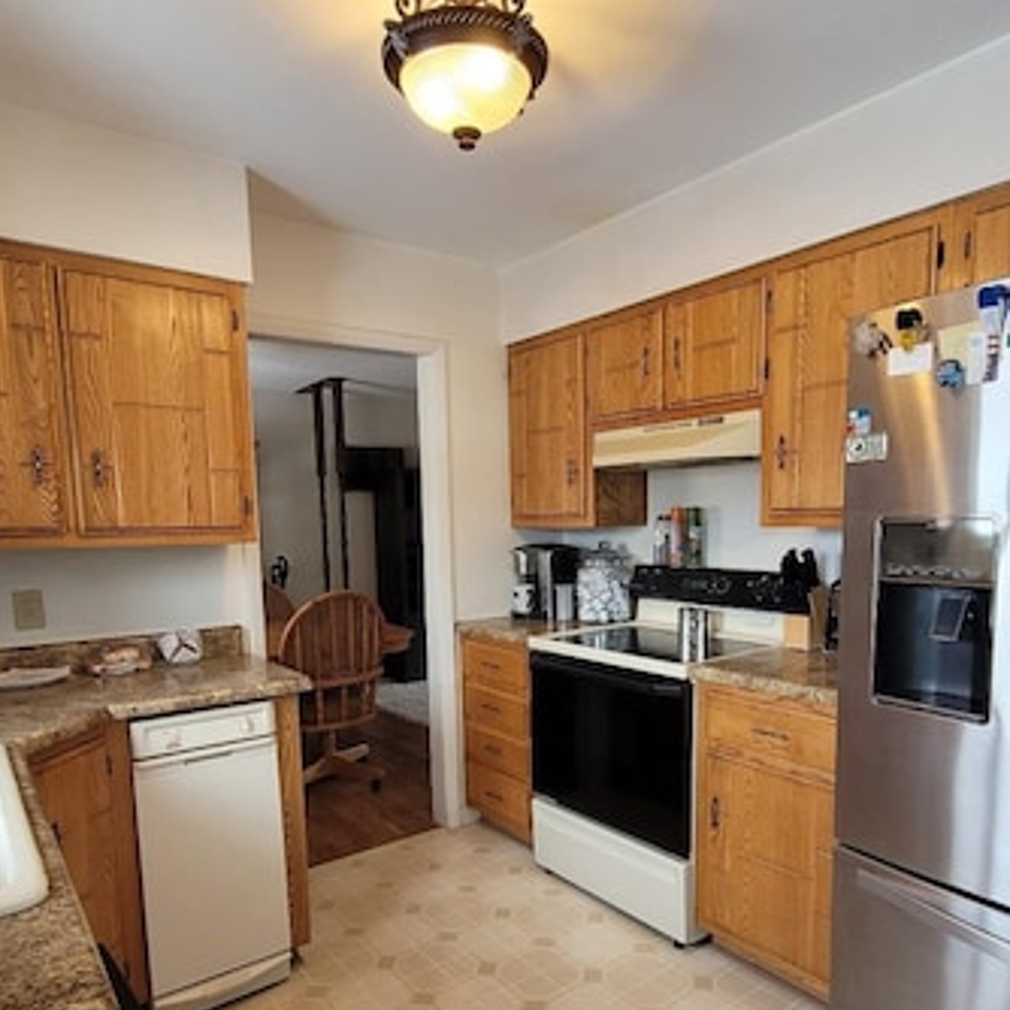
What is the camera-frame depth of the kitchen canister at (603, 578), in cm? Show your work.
Edge pixels: (603, 542), (603, 624)
Actual size parallel to the image plane: about 35.4 cm
Size in pixels = 624 - 542 = 82 px
Focal length: about 750 px
Depth = focal length * actual size / size in pixels = 750 * 35.4 / 82 = 323.8 cm
